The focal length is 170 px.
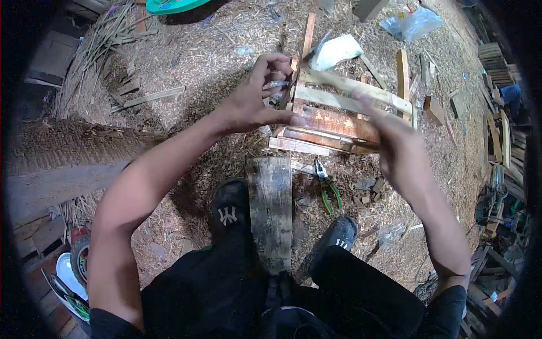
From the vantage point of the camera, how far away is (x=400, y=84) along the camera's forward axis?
9.91 inches

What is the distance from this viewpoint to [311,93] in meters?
0.240

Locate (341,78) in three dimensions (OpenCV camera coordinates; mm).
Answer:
(113, -159, 239)

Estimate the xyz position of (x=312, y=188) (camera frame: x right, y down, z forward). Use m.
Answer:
(0.118, 0.041, 0.516)

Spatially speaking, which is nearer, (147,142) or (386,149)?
(386,149)

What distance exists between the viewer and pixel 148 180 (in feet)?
0.624

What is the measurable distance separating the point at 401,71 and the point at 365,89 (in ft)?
0.450

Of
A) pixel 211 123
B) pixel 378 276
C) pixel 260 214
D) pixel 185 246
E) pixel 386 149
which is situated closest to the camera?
pixel 386 149

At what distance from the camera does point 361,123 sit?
24.1cm

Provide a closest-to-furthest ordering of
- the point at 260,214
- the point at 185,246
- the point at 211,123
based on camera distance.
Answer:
the point at 211,123
the point at 260,214
the point at 185,246

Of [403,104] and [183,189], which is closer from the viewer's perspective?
[403,104]

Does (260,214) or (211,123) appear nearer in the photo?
(211,123)

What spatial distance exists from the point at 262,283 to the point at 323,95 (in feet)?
1.818

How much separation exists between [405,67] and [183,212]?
2.443 feet

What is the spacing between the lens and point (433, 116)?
0.455 m

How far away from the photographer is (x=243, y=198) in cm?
48.3

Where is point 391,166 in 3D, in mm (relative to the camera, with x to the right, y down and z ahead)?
(146, -10, 180)

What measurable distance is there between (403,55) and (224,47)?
497 millimetres

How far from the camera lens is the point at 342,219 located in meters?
0.517

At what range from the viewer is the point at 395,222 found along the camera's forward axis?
1.729ft

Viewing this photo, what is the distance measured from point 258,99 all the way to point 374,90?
0.654 feet

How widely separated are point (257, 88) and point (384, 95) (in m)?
0.221

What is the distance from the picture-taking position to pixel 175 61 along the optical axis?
0.402 meters
